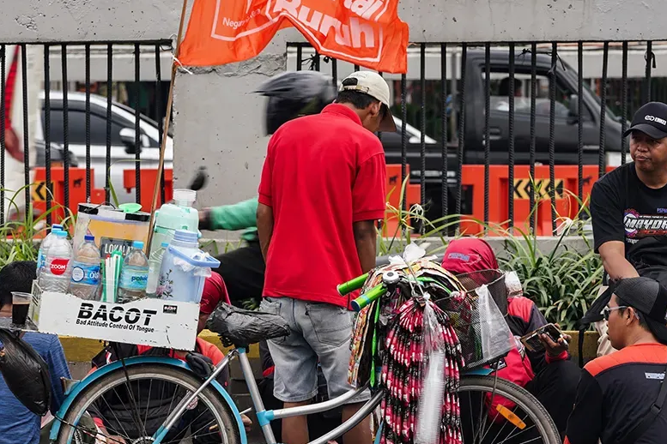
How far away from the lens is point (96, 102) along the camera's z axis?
26.7 m

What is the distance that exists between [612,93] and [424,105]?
655 inches

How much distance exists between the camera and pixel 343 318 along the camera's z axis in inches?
457

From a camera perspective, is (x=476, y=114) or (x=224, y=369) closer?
(x=224, y=369)

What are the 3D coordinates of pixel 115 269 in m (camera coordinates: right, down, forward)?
(-0.88, 0.19, 10.89)

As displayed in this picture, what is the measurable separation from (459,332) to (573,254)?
504 centimetres

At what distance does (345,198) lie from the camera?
11.5 m

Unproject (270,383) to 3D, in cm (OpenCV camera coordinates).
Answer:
(-31, 81, 1344)

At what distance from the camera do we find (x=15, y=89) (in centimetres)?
2267

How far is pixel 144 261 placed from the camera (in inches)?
432

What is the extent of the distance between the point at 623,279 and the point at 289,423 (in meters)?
1.94

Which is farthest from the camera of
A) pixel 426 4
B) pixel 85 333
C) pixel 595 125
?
pixel 595 125

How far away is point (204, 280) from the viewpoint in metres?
11.2

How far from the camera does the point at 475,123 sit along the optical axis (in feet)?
88.2

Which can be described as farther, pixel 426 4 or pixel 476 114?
pixel 476 114

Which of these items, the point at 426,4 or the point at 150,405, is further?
the point at 426,4

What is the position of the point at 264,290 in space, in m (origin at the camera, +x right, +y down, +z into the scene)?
(-0.30, 0.30, 11.71)

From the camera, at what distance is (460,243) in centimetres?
1342

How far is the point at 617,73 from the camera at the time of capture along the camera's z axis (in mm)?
29747

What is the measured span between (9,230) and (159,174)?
4277 millimetres

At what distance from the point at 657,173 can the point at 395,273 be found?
306 cm

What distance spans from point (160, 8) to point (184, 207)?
5.15 metres

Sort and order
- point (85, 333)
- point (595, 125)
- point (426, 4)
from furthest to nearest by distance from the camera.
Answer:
point (595, 125), point (426, 4), point (85, 333)
